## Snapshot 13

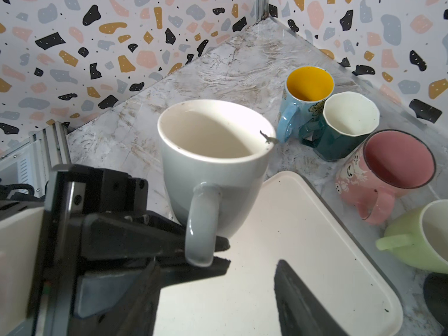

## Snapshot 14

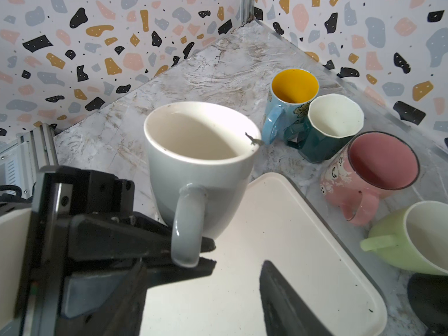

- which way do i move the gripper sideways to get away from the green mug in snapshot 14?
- left
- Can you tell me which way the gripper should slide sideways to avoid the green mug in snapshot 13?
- left
